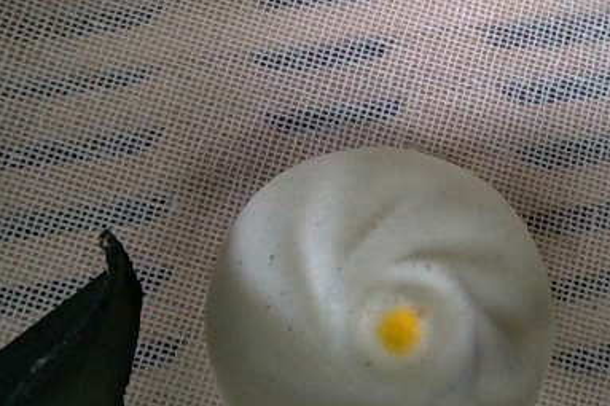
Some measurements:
Let me know the depth of the bun at x=379, y=322. Use metres. A rough figure will do. Answer in a sentence. Answer: The depth is 0.08 m.
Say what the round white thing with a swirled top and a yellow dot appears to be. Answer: It looks like a white steamed bun, or a toy version of one.
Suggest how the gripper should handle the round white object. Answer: Grip it gently around its sides, as it may be soft and could get squashed.
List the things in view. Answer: White swirled bun, woven mesh surface, dark pointed gripper tip
